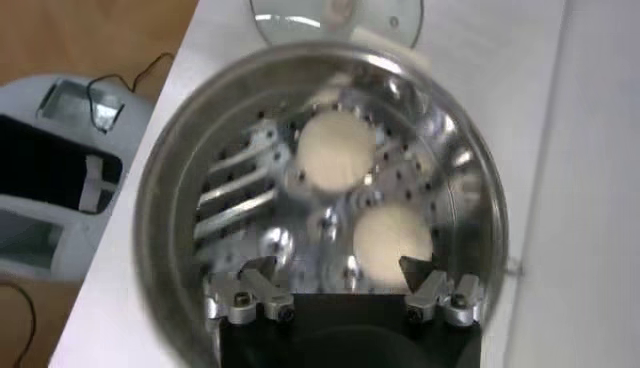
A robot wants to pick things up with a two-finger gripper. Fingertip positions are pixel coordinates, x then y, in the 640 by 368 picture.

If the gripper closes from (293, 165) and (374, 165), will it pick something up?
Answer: Yes

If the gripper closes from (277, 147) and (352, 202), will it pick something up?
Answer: No

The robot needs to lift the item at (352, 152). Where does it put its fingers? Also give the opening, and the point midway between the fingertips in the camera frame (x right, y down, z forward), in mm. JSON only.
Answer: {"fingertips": [[298, 123], [369, 181]], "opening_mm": 90, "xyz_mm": [10, -32, 323]}

